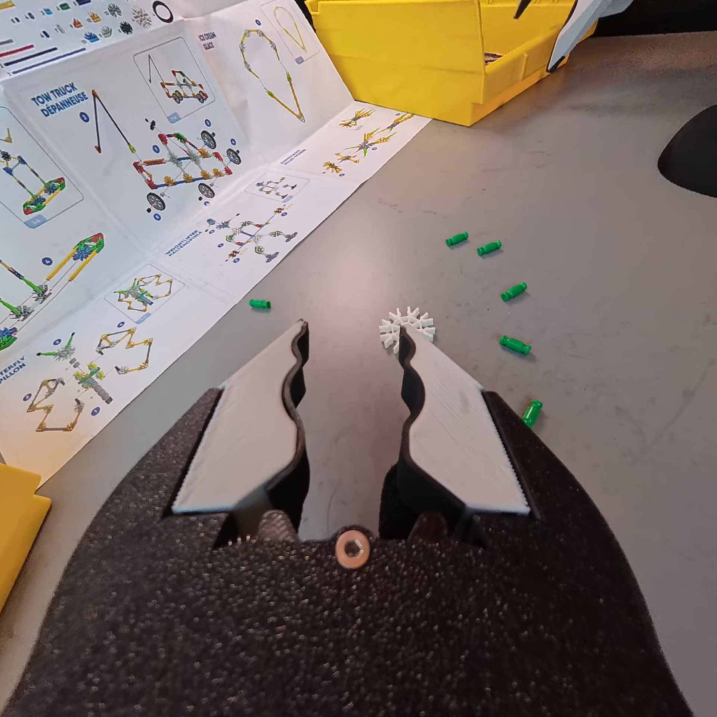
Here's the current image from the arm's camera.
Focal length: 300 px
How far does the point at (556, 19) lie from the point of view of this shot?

Approximately 36.6 centimetres

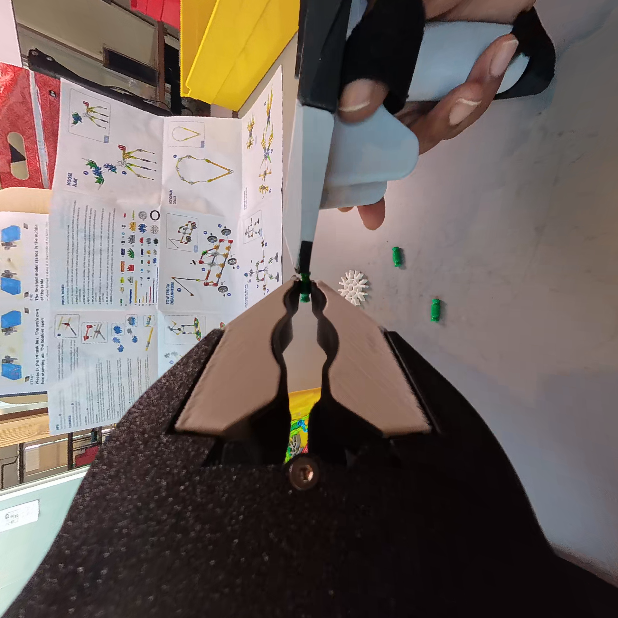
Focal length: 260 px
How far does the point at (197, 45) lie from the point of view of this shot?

Approximately 46.4 centimetres

